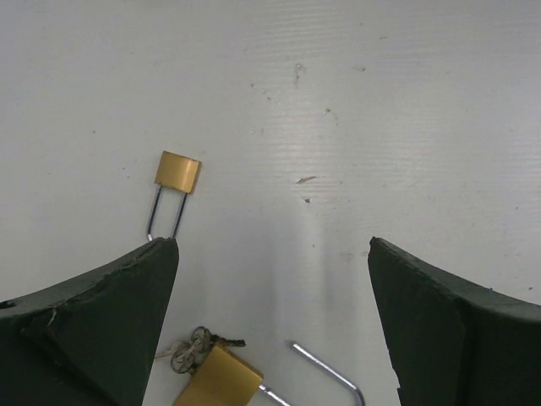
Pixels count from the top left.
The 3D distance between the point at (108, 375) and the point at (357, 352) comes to 21 centimeters.
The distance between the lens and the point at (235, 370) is 24 centimeters.
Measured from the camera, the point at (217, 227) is 26 centimeters away.
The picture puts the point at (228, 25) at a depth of 26 centimeters.
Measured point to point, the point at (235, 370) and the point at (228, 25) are 27 centimeters apart.
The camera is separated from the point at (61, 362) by 7 centimeters.
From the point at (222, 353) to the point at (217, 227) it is 9 centimeters.
